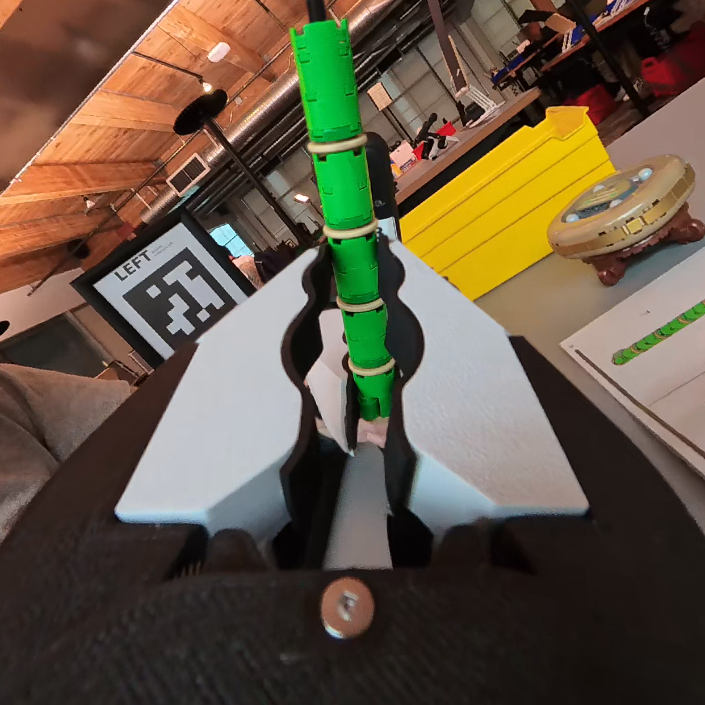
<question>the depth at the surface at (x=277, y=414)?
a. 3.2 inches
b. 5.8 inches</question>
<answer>a.</answer>
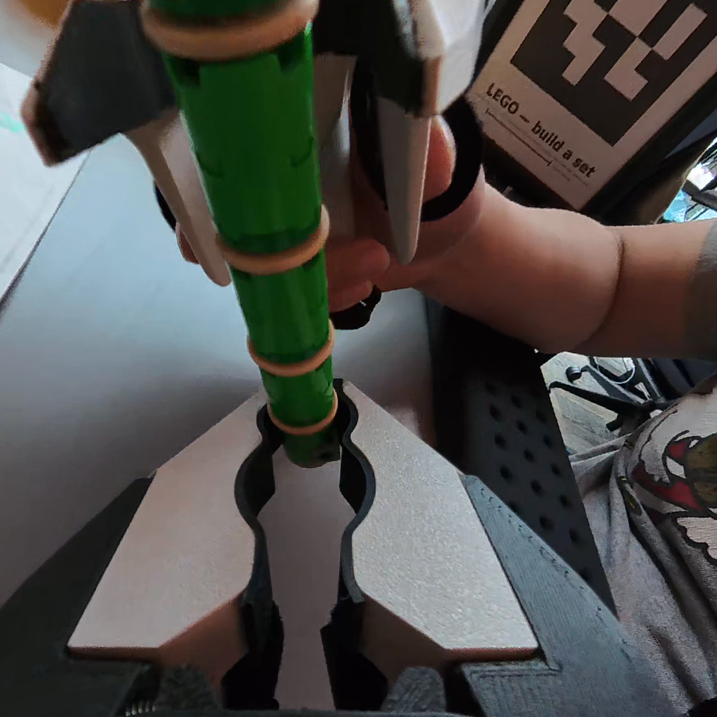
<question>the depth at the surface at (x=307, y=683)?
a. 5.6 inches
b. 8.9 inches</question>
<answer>a.</answer>
